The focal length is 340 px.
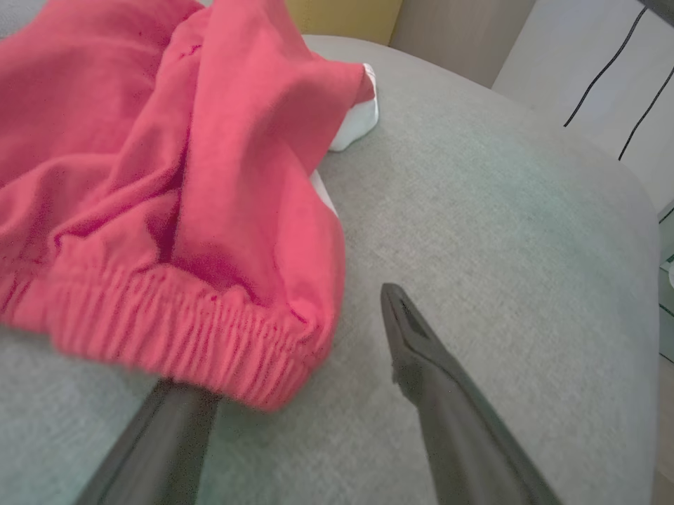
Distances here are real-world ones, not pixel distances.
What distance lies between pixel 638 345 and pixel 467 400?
0.15 meters

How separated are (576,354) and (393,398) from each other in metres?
0.09

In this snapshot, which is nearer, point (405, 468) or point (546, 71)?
point (405, 468)

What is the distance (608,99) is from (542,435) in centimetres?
93.5

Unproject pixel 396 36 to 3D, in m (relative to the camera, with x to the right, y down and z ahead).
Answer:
(0.132, -0.486, 0.793)

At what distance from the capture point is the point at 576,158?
337 millimetres

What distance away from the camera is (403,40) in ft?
2.59

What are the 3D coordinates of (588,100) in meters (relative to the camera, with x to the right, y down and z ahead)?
(0.568, -0.343, 0.809)

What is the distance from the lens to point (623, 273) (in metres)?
0.21

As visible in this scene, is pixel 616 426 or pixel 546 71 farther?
pixel 546 71

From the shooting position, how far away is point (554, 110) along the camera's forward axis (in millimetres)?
869

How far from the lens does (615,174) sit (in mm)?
354

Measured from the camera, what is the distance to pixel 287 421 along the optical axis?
88 millimetres

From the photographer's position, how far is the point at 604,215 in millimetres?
264

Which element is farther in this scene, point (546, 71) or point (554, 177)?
point (546, 71)

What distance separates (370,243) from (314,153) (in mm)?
44

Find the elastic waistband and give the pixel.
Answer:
[163, 323]

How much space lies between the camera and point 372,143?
21.9 centimetres
